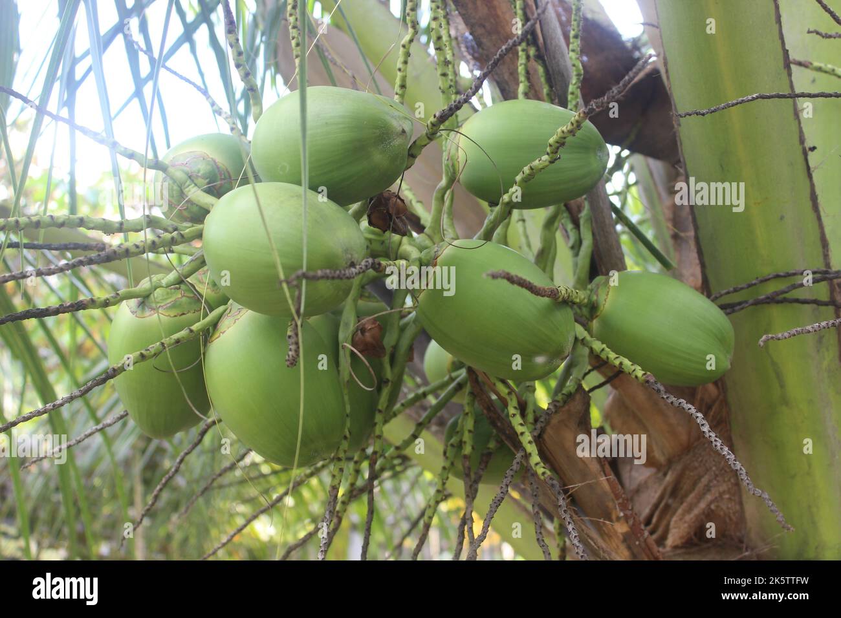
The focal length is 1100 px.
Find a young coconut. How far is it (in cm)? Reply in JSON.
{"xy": [284, 226], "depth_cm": 133.5}
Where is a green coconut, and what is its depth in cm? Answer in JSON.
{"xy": [334, 143], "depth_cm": 145.8}
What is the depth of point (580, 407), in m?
1.662
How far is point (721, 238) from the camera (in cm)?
178.8
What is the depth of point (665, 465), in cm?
198.4
